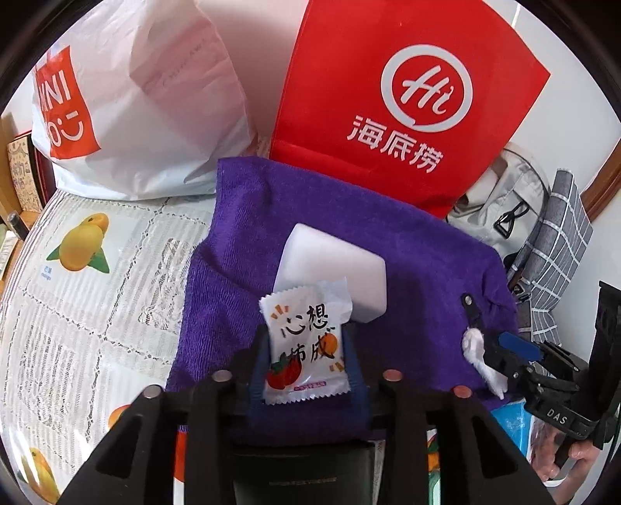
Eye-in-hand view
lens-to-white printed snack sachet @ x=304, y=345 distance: 112 mm.
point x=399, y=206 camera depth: 228 mm.
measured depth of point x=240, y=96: 160 mm.
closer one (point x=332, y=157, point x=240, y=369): Point x=240, y=369.
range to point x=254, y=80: 182 mm.
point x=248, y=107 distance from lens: 182 mm.
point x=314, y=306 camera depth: 122 mm.
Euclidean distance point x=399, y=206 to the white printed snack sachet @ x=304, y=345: 183 mm.
